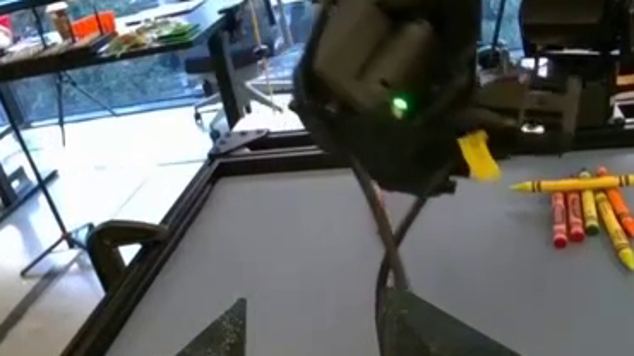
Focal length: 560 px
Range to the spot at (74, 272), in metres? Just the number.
2.07

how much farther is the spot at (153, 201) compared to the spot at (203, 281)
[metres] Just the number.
2.06

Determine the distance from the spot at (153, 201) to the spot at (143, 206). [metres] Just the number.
0.06

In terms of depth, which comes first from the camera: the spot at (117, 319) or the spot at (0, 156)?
spot at (117, 319)

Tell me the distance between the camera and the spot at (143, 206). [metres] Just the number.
2.47

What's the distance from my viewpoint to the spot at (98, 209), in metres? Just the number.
2.52

